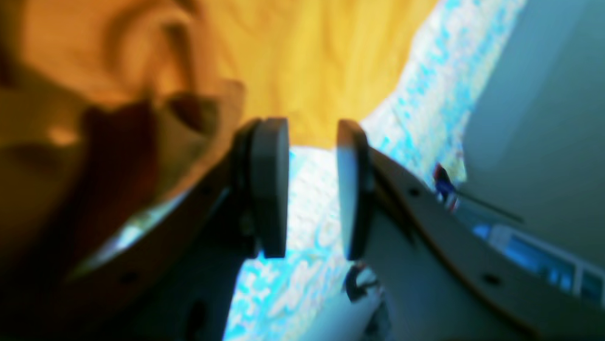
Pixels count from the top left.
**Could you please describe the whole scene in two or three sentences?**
Two dark gripper fingers reach over a surface with a mottled light blue and white pattern. Yellow-orange fabric lies across the top and left of the view, crumpled on the left and flatter towards the top. A plain grey area fills the right side, with some blurry dark objects towards the lower right.

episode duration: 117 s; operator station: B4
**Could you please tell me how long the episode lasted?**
117 s

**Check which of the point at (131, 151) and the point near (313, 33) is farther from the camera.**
The point near (313, 33).

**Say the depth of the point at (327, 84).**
Approx. 20.7 cm.

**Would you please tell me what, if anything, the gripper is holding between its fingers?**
Nothing; the fingers are open.

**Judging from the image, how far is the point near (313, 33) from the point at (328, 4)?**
Approx. 1.7 cm.

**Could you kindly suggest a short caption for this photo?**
Open gripper near crumpled yellow-orange fabric

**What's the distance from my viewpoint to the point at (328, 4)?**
Approx. 17.2 cm.

